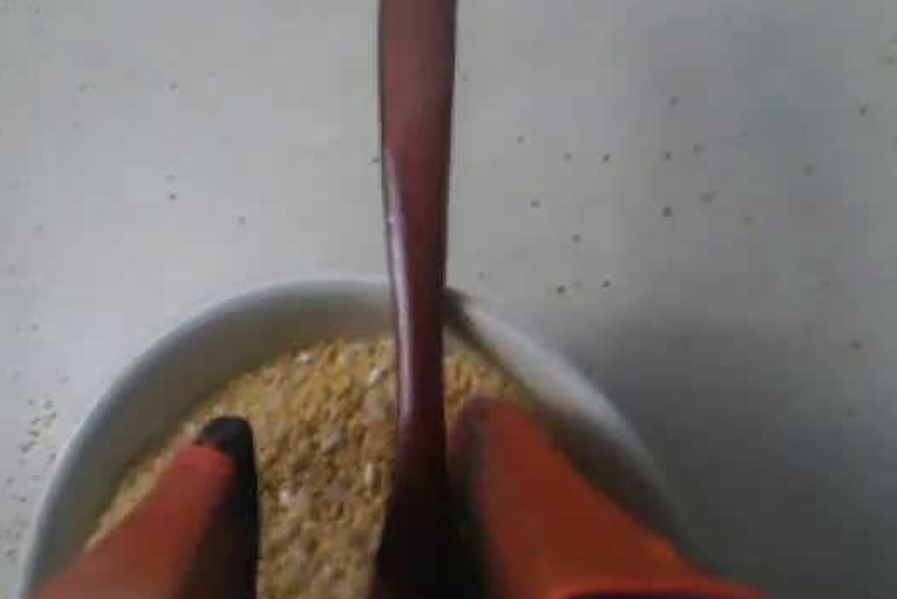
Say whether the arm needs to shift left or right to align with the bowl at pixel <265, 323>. left
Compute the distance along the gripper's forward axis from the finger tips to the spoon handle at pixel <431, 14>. 2.0 centimetres
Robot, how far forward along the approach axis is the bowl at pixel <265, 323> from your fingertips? 4.3 centimetres
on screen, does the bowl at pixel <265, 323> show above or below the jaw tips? above
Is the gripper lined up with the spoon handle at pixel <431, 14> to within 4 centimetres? nope
